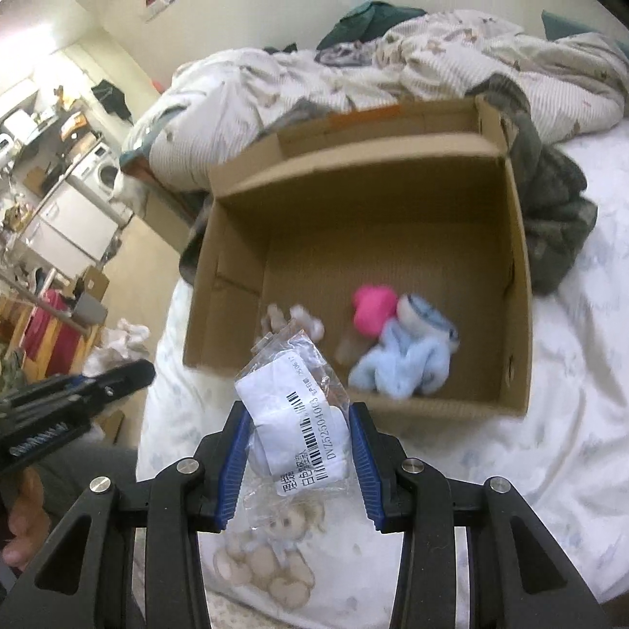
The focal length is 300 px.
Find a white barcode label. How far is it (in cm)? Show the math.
Location: (302, 433)
Opposite edges: (258, 437), (334, 406)
Apparent span = √((334 - 258)² + (437 - 406)²) = 82 px
Physical span ≈ 3.3 cm
Distance = focal length × physical span / apparent span = 300 × 3.3 / 82 = 12.1 cm
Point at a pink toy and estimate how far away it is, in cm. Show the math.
Location: (374, 304)
Opposite edges: (374, 339), (375, 285)
Apparent span = √((375 - 374)² + (339 - 285)²) = 54 px
Physical span ≈ 4.8 cm
Distance = focal length × physical span / apparent span = 300 × 4.8 / 54 = 26.7 cm
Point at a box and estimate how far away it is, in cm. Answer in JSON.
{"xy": [404, 197], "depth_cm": 24.3}
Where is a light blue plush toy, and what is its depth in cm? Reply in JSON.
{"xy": [409, 361], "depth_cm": 20.9}
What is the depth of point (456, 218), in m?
0.253
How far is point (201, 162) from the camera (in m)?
0.466
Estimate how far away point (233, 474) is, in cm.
8.4
